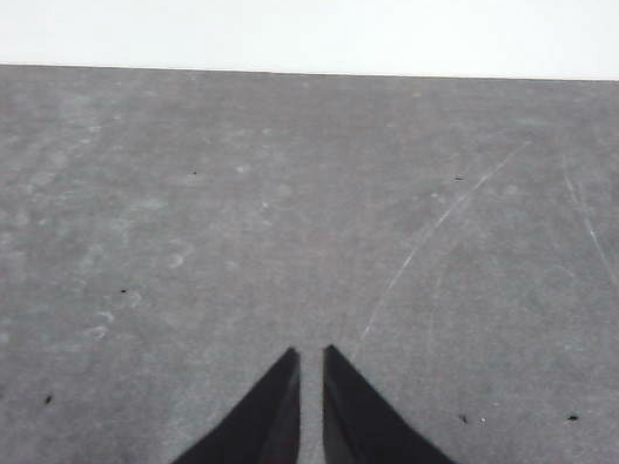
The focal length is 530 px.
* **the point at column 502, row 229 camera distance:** 39 centimetres.
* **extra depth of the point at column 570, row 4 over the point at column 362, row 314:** 33 centimetres.
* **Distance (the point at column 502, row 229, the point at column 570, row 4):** 40 centimetres.
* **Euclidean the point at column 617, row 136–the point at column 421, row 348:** 40 centimetres.
